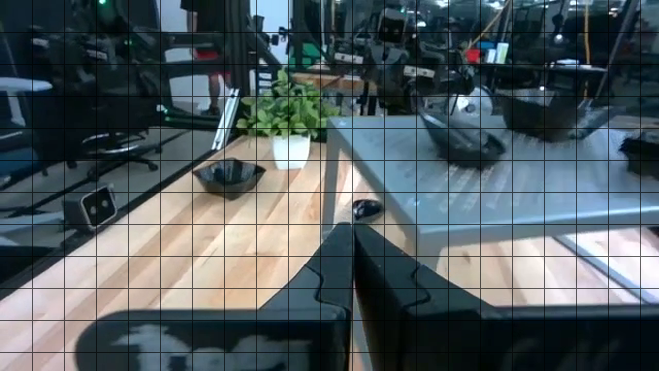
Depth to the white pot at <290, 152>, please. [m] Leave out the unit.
0.59

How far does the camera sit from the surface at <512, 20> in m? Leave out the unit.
3.68

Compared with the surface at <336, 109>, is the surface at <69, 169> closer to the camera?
no

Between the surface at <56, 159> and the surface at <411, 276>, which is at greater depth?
surface at <56, 159>

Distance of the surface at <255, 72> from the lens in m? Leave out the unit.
0.76

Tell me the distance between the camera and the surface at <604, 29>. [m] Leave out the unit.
3.75

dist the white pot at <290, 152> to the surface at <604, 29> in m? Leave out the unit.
4.82

